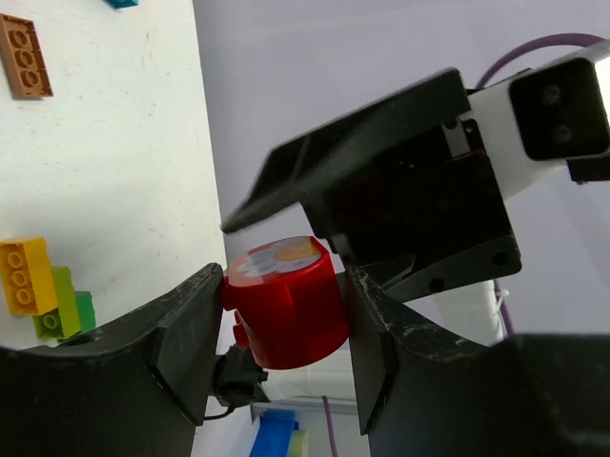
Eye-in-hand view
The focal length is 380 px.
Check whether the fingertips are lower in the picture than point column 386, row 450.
no

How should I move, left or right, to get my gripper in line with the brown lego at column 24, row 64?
left

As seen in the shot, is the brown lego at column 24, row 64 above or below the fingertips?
above

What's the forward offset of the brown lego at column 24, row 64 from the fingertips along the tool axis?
9.2 inches

